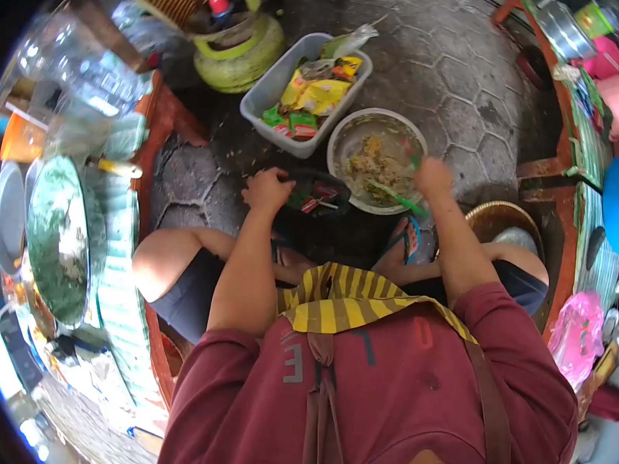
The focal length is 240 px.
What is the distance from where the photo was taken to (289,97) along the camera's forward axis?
55.3cm

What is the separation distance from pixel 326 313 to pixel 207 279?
0.20 m

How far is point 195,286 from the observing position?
314mm

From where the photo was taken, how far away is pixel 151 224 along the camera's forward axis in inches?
25.28

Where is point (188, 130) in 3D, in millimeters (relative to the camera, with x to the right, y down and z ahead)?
(-336, -274, 554)

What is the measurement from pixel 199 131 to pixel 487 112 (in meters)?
1.01

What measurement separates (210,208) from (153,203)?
210 mm

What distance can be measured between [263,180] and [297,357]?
1.050 ft

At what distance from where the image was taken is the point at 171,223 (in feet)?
2.13

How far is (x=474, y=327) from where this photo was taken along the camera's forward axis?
8.81 inches

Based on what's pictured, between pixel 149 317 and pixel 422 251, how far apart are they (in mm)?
732

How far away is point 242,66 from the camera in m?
0.46

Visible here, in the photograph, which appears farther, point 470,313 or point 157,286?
point 157,286

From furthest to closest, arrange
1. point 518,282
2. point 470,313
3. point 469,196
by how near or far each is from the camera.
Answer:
point 469,196
point 518,282
point 470,313

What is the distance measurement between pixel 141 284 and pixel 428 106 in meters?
0.88

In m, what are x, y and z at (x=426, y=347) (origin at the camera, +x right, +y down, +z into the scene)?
(0.113, 0.114, 0.194)

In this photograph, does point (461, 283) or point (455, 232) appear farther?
point (455, 232)

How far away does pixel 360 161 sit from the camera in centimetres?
62.7

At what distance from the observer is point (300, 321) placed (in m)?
0.24

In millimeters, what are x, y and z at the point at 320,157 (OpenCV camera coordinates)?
(26, -198, 618)

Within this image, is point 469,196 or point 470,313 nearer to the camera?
point 470,313

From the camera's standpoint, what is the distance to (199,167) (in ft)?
2.12

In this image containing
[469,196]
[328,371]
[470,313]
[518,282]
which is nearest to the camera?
[328,371]
